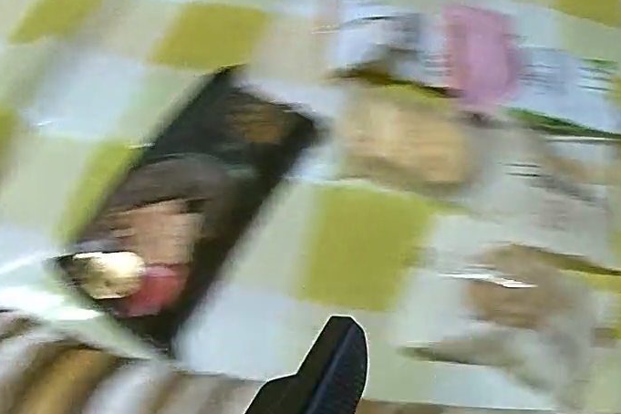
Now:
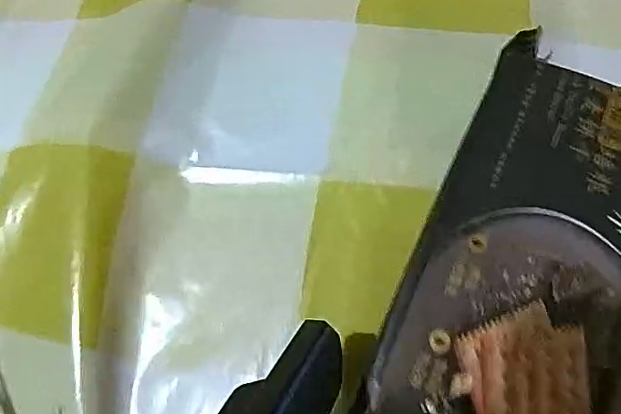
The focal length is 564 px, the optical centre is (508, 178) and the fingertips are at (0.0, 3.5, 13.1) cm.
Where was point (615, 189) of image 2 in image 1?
[232, 150]
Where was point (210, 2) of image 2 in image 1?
[77, 45]
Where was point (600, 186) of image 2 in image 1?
[223, 148]
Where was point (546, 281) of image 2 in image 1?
[176, 191]
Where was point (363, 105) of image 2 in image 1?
[136, 105]
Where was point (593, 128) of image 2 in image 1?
[232, 118]
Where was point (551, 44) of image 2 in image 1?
[251, 77]
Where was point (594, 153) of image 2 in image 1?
[226, 131]
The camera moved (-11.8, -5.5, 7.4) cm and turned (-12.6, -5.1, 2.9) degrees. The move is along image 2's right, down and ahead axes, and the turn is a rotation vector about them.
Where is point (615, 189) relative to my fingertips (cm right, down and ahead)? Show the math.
Match in image 1: (232, 150)
Lens distortion: too large to triangulate
Estimated depth ≈ 13.6 cm
Right of the camera = (x − centre x) × depth / focal length = (615 − 508) × 13.6 / 564 = 2.6 cm
Down from the camera = (y − centre y) × depth / focal length = (189 − 178) × 13.6 / 564 = 0.3 cm
From the fingertips = (right, down, depth) − fingertips = (2.6, 0.3, 13.6) − (0.0, 3.5, 13.1) = (2.6, -3.2, 0.5) cm
Would closing now pinch that exact spot? no
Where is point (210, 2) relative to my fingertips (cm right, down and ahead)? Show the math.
Match in image 1: (77, 45)
Lens distortion: too large to triangulate
Estimated depth ≈ 15.4 cm
Right of the camera ≈ -9.4 cm
Down from the camera ≈ -5.6 cm
From the fingertips = (right, down, depth) − fingertips = (-9.4, -5.6, 15.4) − (0.0, 3.5, 13.1) = (-9.4, -9.1, 2.3) cm
Would closing now pinch that exact spot? no
